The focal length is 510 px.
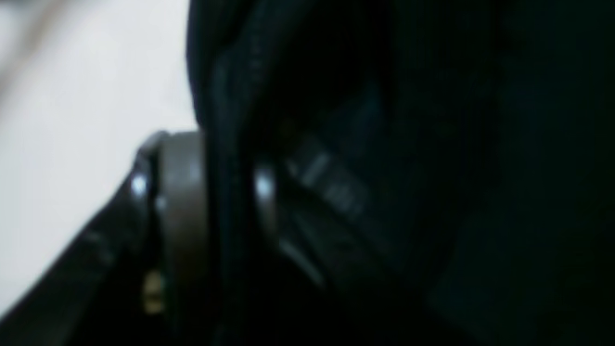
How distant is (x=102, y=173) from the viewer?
16.2 centimetres

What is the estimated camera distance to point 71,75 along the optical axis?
0.170m

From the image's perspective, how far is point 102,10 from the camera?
0.173 meters

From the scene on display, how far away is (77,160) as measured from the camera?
164mm

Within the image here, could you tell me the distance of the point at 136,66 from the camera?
16.8 cm

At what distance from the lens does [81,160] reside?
0.164m

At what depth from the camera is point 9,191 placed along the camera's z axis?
6.48 inches
